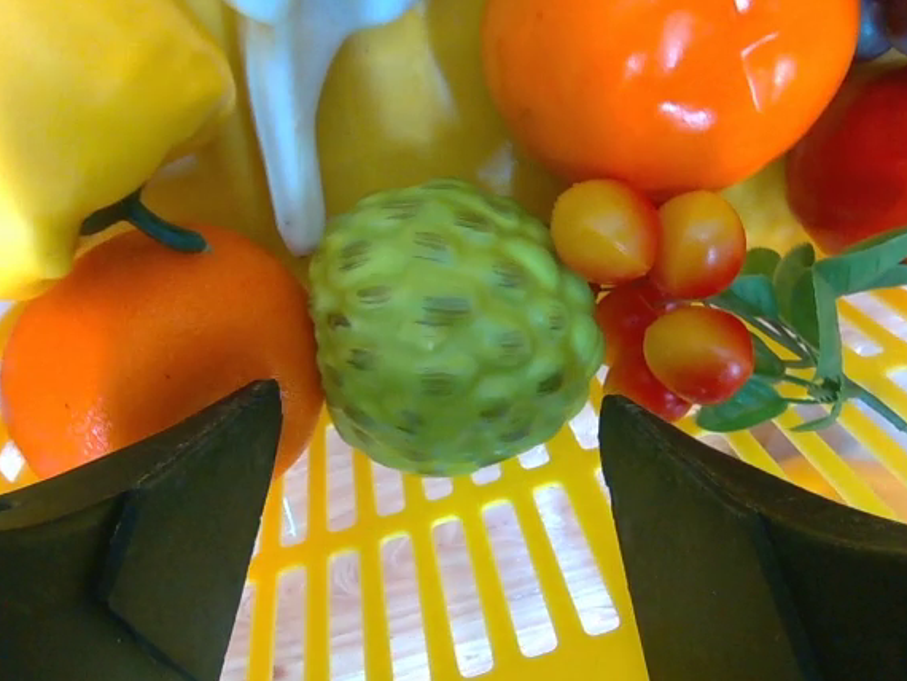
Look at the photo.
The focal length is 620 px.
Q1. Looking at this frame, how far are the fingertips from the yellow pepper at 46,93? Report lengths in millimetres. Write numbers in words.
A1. ninety-seven millimetres

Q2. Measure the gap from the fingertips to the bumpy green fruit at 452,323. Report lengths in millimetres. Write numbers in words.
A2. twenty-eight millimetres

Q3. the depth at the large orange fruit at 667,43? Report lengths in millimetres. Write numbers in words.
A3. one hundred twenty-two millimetres

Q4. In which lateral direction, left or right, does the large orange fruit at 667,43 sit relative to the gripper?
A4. right

